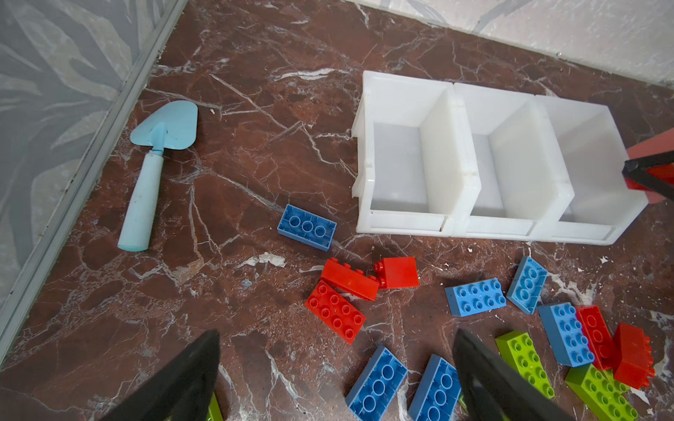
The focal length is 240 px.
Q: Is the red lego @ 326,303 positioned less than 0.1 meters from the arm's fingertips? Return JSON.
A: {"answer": false}
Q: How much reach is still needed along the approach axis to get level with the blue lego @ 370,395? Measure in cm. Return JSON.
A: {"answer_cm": 7.1}
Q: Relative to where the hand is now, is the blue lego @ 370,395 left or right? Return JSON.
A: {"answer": "right"}
